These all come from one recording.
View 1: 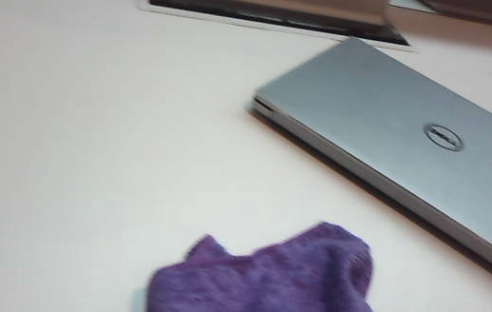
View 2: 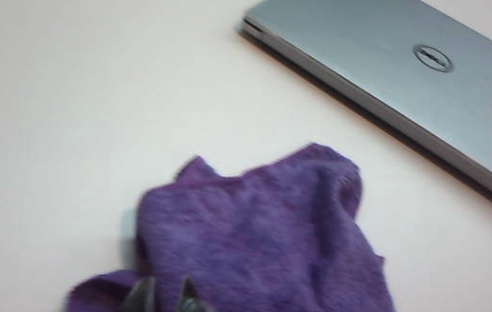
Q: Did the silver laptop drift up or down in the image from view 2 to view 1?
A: Down
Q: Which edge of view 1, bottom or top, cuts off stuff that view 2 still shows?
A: Bottom
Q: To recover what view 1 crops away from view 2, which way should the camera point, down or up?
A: Down
